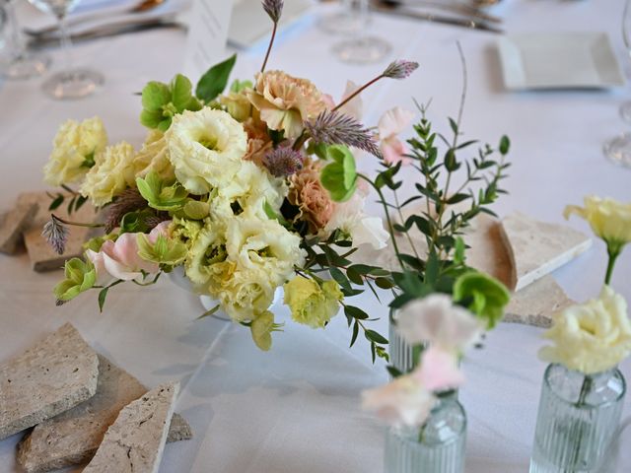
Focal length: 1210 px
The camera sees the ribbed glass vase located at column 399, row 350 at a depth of 1017mm.
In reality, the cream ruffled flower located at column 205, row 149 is 72mm wide.
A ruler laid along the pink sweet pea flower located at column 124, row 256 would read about 74mm.
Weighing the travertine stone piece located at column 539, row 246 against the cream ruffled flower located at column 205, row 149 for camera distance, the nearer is the cream ruffled flower.
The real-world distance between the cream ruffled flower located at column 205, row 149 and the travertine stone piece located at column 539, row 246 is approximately 399mm.
